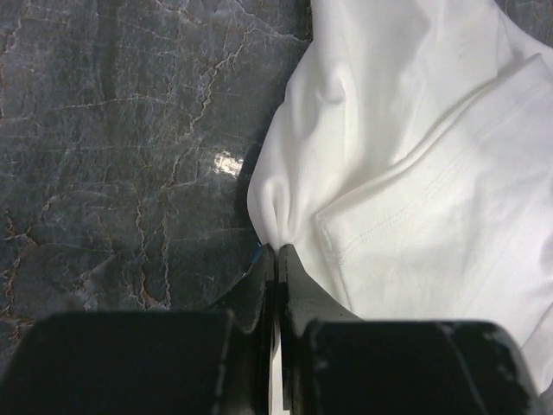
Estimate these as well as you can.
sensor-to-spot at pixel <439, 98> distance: 175 millimetres
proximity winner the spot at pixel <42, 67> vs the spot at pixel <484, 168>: the spot at pixel <42, 67>
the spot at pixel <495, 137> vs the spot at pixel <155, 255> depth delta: 47 millimetres
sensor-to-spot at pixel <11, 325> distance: 126 millimetres
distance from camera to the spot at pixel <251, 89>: 155 millimetres
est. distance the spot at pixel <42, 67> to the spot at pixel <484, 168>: 214 millimetres
